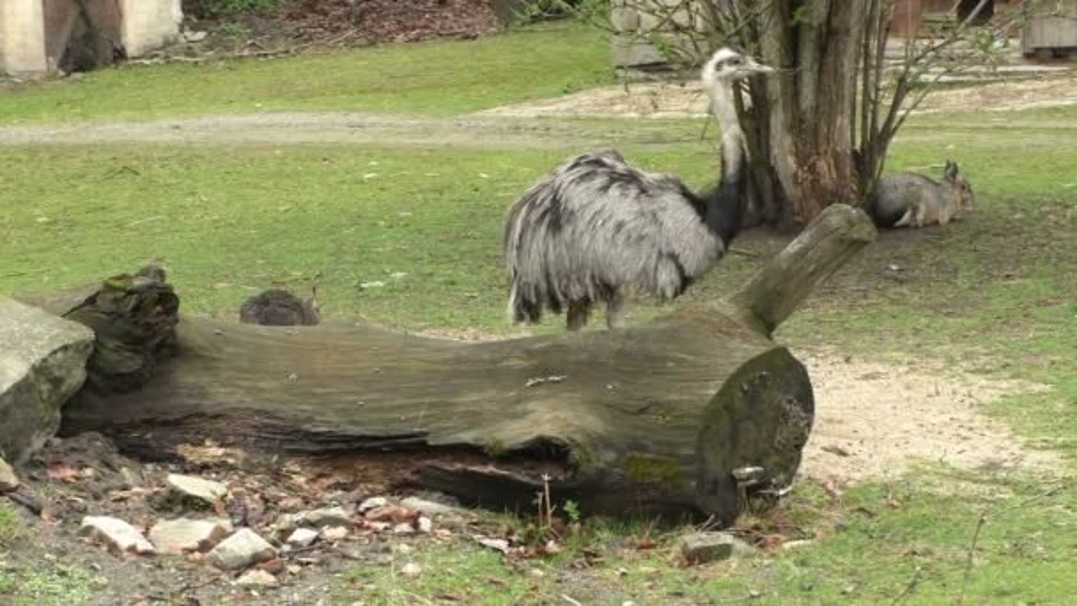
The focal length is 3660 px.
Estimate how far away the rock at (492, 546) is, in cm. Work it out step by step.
Edge pixels: (474, 538), (509, 548)
Real span ≈ 11.3 cm
Span in the image = √((509 - 474)² + (548 - 538)²) = 36 px
Depth = focal length · real span / span in the image = 3660 · 11.3 / 36 = 1148.8 cm
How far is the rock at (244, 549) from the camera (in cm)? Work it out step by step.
Edge pixels: (207, 562), (265, 539)
Real span ≈ 18.3 cm
Span in the image = √((265 - 207)² + (562 - 539)²) = 62 px
Depth = focal length · real span / span in the image = 3660 · 18.3 / 62 = 1080.3 cm
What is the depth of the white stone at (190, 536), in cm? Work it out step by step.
Edge pixels: (147, 535), (232, 529)
Real span ≈ 25.7 cm
Span in the image = √((232 - 147)² + (535 - 529)²) = 85 px
Depth = focal length · real span / span in the image = 3660 · 25.7 / 85 = 1106.6 cm
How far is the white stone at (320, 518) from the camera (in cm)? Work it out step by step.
Edge pixels: (278, 521), (353, 516)
Real span ≈ 23.5 cm
Span in the image = √((353 - 278)² + (521 - 516)²) = 75 px
Depth = focal length · real span / span in the image = 3660 · 23.5 / 75 = 1146.8 cm
